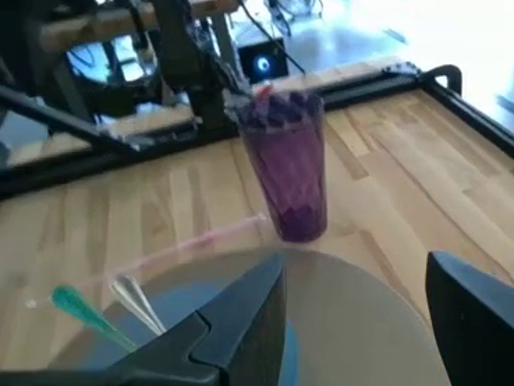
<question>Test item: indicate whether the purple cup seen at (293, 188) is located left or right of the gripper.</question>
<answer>left</answer>
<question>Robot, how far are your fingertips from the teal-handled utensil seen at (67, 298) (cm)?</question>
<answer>about 34.5cm</answer>
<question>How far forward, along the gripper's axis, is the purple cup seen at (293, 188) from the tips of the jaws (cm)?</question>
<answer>about 35.3cm</answer>
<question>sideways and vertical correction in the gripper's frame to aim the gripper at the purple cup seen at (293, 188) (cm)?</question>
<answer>left by 4.2cm and down by 10.2cm</answer>
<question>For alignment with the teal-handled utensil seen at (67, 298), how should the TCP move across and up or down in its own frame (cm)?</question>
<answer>left by 21.9cm and down by 15.1cm</answer>
